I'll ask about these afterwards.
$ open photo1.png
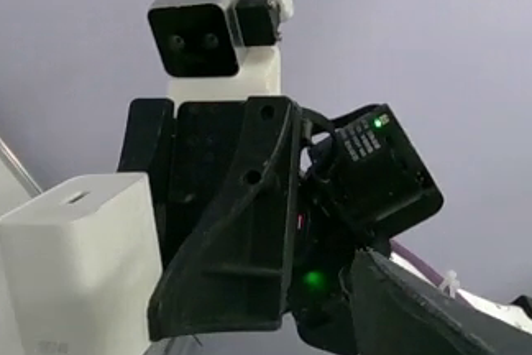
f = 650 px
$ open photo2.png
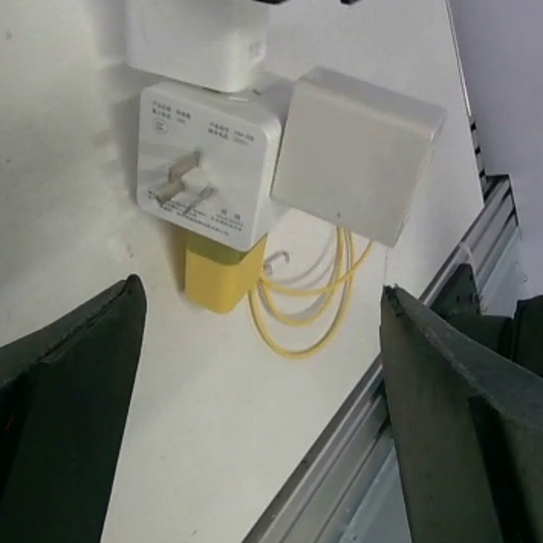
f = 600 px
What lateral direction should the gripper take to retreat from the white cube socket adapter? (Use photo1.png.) right
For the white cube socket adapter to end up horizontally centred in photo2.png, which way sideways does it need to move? left
